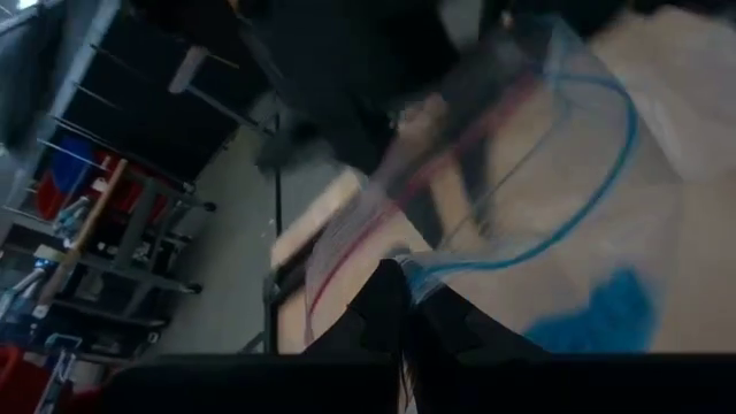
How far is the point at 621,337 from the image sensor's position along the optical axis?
0.294 metres

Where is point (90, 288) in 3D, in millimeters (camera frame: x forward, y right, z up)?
(3356, -2554, -709)

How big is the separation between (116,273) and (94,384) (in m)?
2.230

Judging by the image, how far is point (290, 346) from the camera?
0.630m

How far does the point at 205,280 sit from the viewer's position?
327.3cm

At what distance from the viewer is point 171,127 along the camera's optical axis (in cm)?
398.9

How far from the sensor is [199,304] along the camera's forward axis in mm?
3109

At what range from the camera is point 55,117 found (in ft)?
11.740

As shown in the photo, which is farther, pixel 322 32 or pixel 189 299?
pixel 189 299

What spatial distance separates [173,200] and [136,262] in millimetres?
702

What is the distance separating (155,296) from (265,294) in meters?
3.419

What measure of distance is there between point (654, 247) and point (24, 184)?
4.872 m

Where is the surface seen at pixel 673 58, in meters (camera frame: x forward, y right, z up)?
(0.363, 0.299, 0.150)

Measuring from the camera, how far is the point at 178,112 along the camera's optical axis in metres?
3.948

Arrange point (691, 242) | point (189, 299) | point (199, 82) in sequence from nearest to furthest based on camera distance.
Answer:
point (691, 242)
point (199, 82)
point (189, 299)

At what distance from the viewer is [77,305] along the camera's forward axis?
312.7 cm

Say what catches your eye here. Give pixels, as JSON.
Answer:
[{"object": "clear plastic zip bag", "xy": [518, 173]}]

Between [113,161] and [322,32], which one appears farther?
[113,161]
